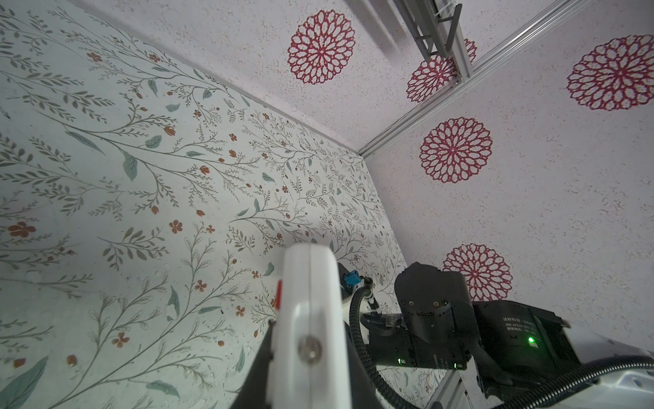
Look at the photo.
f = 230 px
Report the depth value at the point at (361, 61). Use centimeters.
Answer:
61.6 centimeters
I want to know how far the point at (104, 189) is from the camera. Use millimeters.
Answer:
264 millimeters
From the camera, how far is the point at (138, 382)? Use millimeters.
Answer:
216 millimeters
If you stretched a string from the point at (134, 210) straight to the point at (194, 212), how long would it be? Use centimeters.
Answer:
7.0 centimeters
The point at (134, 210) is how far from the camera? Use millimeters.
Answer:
275 millimeters
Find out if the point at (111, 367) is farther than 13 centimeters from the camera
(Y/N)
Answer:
Y
